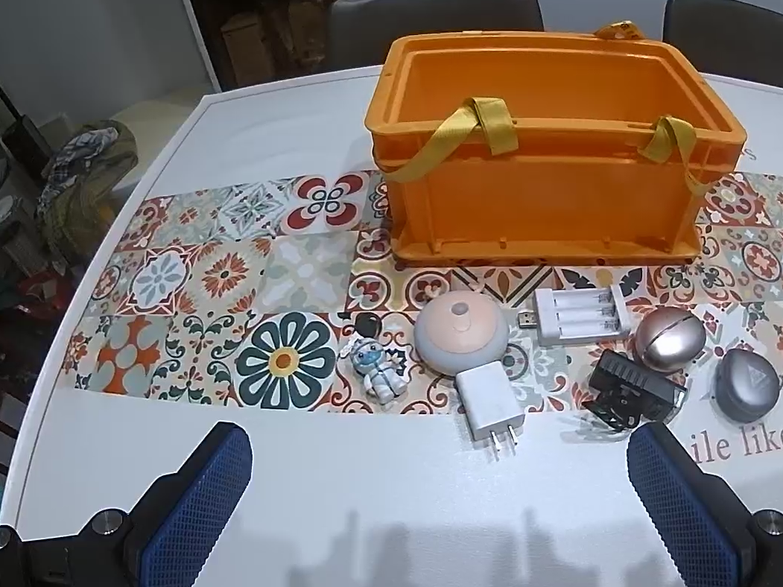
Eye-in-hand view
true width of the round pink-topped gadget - 7.0 cm
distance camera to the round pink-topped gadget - 33.4 cm
